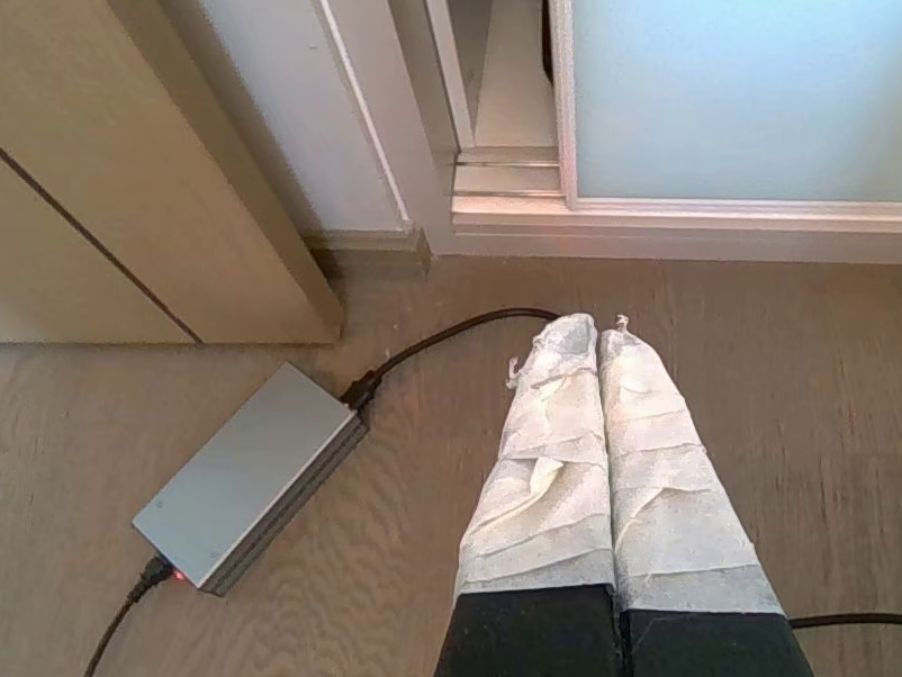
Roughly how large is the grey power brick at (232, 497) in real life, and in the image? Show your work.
Physical size ≈ 21.9 cm
Edge pixels: (171, 565), (329, 392)
Apparent size = √((329 − 171)² + (565 − 392)²) = 234 px
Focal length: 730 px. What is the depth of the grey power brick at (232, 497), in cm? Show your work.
Depth = focal length × physical size / apparent size = 730 × 21.9 / 234 = 68.3 cm
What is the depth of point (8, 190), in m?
0.568
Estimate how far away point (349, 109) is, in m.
0.641
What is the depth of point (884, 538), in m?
0.703
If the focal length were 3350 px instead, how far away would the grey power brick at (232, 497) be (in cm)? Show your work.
Depth = focal length × physical size / apparent size = 3350 × 21.9 / 234 = 313.5 cm
